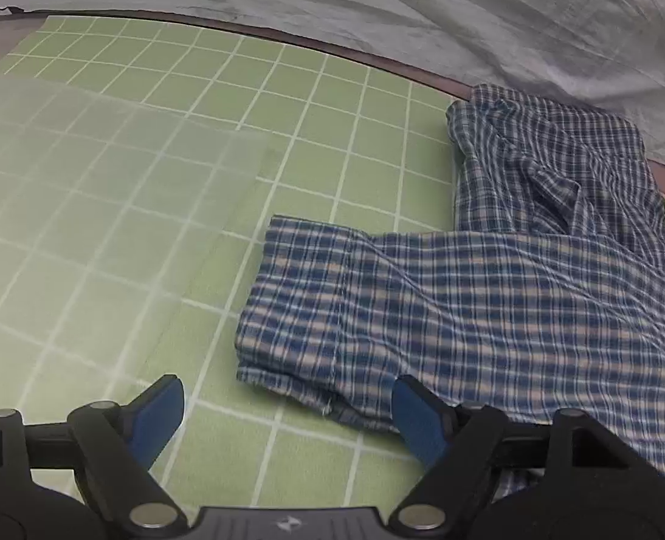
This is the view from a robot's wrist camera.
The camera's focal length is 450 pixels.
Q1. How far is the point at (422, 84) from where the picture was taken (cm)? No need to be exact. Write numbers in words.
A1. Thirty-seven centimetres

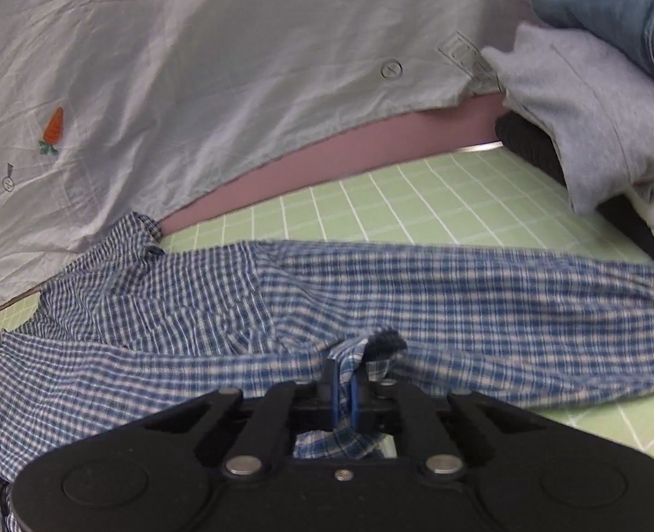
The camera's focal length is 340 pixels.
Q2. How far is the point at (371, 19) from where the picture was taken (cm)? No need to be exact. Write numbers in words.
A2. Thirty-three centimetres

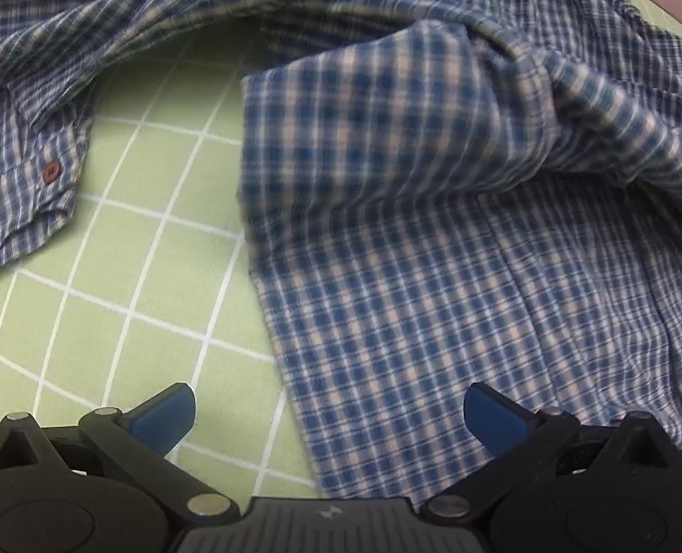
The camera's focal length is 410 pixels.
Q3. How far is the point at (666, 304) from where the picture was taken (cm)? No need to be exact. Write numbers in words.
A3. Eighteen centimetres

